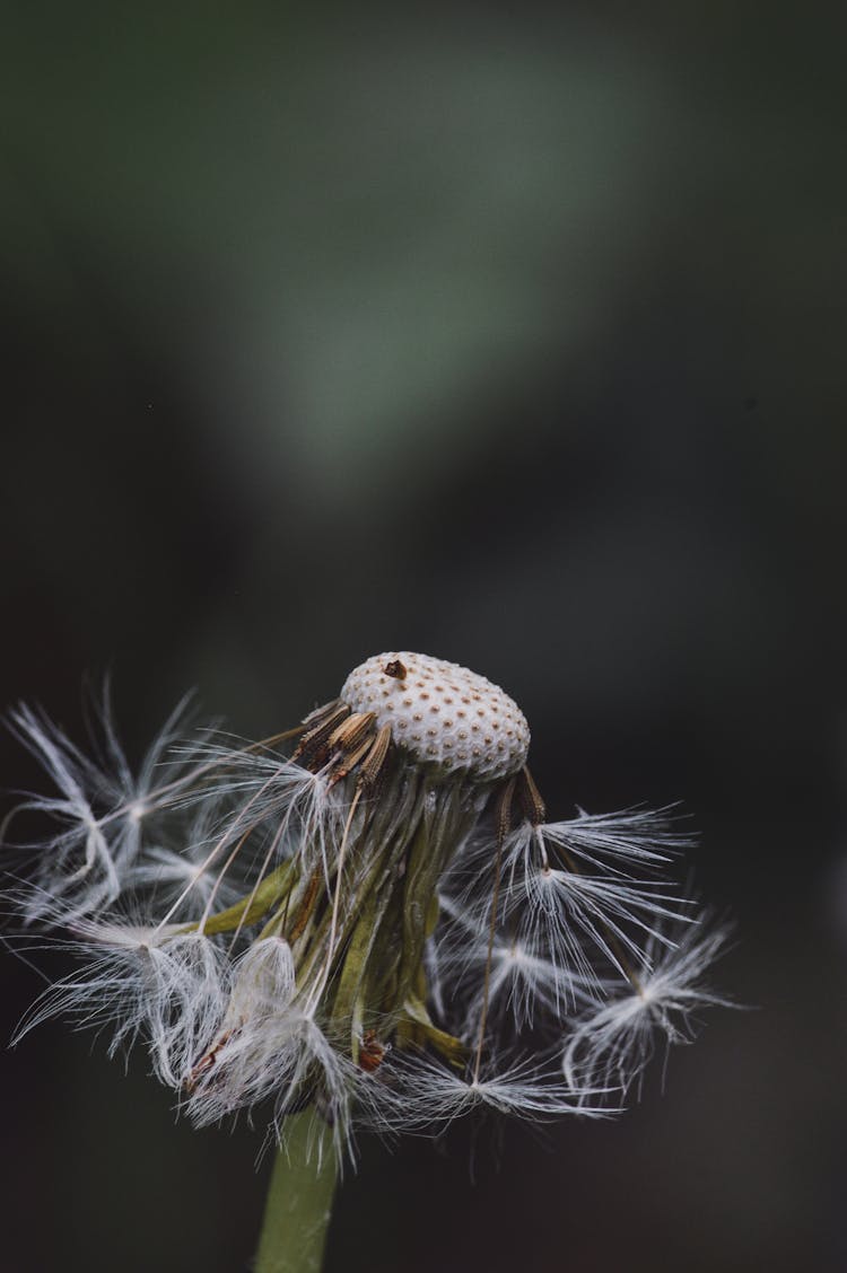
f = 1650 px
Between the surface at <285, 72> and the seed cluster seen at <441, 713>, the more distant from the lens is the surface at <285, 72>.
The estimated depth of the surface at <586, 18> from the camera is 4.0 inches.
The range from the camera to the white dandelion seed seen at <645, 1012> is 3.5 inches.
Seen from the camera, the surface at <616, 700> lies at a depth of 4.2 inches.
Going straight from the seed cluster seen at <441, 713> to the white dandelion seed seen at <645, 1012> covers 1.1 inches.
